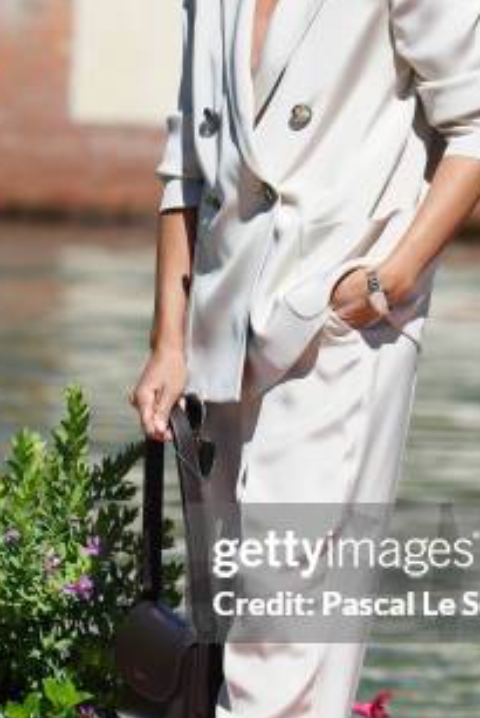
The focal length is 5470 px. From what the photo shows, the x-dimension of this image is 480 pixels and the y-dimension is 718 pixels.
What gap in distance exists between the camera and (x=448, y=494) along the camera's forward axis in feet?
62.0

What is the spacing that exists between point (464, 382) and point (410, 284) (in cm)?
1732

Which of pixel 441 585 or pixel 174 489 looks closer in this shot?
pixel 441 585

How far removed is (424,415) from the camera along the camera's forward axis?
22948 millimetres

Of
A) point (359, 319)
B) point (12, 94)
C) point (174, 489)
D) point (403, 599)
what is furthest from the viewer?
point (12, 94)

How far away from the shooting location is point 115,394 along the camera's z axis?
23.1 metres

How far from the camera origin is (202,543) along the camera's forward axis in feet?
25.8

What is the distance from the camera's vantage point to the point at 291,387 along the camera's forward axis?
7.62m

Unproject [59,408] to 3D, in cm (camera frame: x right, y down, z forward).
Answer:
(-70, 19, 2137)

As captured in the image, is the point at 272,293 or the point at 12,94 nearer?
the point at 272,293

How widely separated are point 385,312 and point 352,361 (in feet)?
0.33

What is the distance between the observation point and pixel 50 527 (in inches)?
343

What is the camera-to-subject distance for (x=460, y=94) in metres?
7.66

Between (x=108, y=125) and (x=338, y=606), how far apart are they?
3224cm

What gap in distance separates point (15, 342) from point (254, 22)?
18070 mm

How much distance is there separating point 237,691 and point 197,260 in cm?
68

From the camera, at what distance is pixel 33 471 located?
28.7ft

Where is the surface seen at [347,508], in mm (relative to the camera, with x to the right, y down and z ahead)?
(150, 208, 7609)

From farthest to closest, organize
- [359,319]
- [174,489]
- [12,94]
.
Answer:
[12,94], [174,489], [359,319]

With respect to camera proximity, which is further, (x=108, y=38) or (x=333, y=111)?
(x=108, y=38)

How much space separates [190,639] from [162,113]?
32646 mm

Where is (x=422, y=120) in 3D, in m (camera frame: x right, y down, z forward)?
(0.26, -0.34, 7.85)

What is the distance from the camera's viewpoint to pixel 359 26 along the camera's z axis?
769 centimetres
